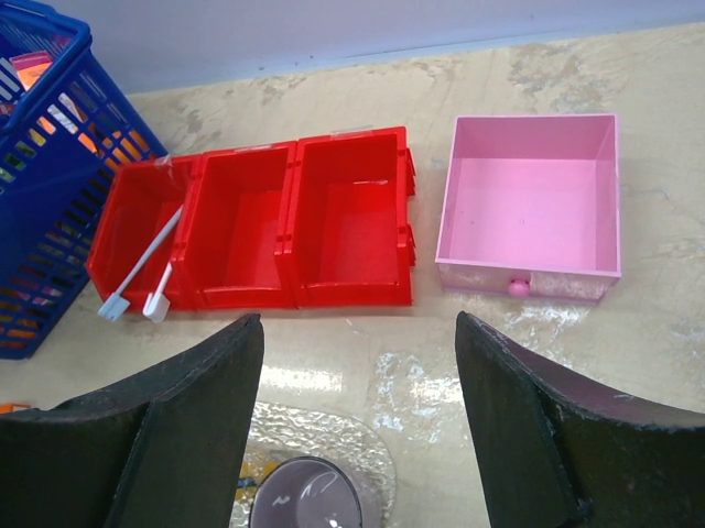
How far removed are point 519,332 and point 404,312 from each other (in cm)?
11.4

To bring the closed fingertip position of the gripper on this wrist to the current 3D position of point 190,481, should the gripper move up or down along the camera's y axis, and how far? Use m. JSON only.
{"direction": "down", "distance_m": 0.025}

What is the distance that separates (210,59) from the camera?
0.684 meters

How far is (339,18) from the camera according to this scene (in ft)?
1.950

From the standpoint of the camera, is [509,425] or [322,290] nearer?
[509,425]

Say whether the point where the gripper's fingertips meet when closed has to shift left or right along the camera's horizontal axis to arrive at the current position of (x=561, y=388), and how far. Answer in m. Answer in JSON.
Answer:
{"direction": "right", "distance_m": 0.039}

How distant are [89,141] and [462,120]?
42.2 centimetres

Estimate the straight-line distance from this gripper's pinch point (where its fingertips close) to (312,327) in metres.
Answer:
0.329

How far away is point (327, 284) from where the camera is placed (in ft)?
1.430

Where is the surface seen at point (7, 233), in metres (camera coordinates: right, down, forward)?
(-0.379, -0.040, 0.458)

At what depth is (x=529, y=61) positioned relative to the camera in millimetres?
542

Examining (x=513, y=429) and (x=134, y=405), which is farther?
(x=513, y=429)

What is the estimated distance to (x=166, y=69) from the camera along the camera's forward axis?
711mm

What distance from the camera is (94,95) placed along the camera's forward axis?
473 mm

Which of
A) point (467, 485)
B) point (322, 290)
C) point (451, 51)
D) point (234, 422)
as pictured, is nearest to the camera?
point (234, 422)

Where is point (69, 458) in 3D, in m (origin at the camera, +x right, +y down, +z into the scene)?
(-0.036, 0.023, 0.053)

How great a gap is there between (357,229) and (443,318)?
0.145 metres

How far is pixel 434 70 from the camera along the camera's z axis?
22.59 inches

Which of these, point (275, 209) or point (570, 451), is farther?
point (275, 209)

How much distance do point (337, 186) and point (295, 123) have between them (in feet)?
0.442

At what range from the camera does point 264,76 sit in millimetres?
652

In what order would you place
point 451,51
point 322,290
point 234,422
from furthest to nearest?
point 451,51 → point 322,290 → point 234,422

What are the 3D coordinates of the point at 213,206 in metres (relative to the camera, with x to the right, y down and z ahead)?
(-0.173, -0.075, 0.504)

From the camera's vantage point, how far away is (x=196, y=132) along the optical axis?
64.0 centimetres

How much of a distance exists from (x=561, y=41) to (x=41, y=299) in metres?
0.724

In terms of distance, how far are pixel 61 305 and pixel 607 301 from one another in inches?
25.09

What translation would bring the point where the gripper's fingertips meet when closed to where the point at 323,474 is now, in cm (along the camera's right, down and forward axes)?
(-3.1, 15.7, 22.1)
